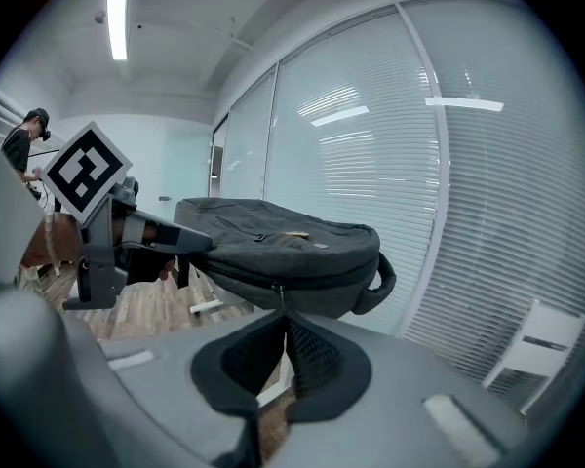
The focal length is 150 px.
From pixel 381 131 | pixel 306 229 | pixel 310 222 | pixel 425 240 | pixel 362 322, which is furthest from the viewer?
pixel 362 322

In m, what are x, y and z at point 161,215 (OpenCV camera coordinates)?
(-2.318, -0.335, 2.073)

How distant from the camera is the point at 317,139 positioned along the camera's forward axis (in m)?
0.778

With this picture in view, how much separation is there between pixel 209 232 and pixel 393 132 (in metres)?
0.774

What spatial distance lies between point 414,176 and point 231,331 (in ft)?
2.329

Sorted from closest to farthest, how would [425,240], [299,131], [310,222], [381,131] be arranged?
[310,222]
[425,240]
[381,131]
[299,131]

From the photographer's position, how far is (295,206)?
3.069ft

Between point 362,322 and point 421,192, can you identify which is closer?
point 421,192

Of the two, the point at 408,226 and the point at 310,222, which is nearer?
the point at 310,222

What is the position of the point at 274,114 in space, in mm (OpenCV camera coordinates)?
(-144, -998, 1033)

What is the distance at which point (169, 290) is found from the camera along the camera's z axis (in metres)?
1.194

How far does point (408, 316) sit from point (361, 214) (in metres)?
0.497

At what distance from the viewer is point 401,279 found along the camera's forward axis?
0.519 metres

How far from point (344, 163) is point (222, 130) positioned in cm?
268.4

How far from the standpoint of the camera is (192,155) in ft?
7.351

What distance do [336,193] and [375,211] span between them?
0.715 feet

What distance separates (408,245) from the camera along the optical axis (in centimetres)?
50.2

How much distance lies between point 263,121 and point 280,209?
1167 millimetres

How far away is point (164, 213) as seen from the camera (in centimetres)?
210.1

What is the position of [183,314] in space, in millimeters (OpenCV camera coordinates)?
(-913, 676, 968)

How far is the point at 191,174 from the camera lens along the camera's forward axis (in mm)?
2302

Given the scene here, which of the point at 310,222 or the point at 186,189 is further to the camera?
the point at 186,189

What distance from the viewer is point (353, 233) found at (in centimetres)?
31.5
